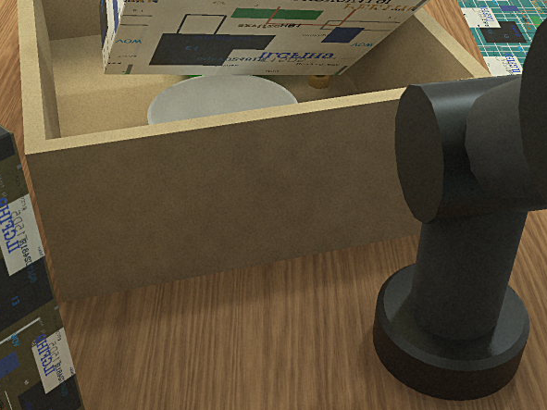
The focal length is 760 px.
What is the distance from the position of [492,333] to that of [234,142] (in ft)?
0.62

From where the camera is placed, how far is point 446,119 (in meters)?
0.35

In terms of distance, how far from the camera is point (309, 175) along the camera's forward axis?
0.50m

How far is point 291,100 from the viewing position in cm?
64.4

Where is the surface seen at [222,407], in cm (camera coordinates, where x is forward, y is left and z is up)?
(43.9, 3.0, -11.8)

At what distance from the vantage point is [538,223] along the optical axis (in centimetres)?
57.0

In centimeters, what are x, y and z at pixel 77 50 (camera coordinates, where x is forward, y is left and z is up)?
(78.0, 20.1, 15.9)

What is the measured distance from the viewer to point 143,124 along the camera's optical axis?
671 millimetres

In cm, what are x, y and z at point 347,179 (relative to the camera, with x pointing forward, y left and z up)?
(50.7, -5.0, 1.7)

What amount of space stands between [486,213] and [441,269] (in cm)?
4.9

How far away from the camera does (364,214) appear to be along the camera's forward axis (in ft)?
1.74

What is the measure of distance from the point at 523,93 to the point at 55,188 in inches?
11.27

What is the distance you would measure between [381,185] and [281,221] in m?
0.07

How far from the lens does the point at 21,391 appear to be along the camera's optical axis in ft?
1.25

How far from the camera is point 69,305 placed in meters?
0.50

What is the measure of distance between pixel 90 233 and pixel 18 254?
5.33 inches

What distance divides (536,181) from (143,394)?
0.909 feet

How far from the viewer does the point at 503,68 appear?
94.42 inches
